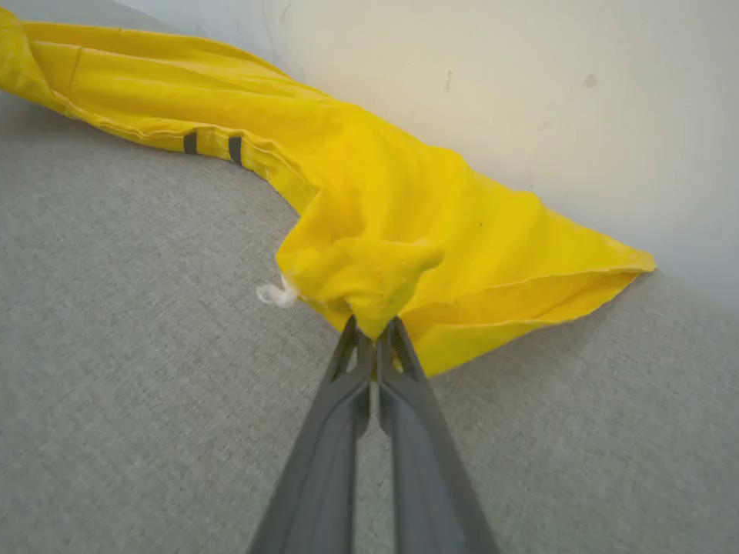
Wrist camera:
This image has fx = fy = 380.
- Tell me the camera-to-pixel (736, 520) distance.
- 15.5 cm.
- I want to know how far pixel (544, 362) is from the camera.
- 19.2 cm.
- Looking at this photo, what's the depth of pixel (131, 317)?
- 17.2 cm.
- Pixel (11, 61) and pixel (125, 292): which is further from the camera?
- Pixel (11, 61).
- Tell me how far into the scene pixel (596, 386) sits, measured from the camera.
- 18.9 cm.
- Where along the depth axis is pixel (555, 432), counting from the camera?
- 16.8 cm.
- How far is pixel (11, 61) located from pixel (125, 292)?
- 17.9 cm.
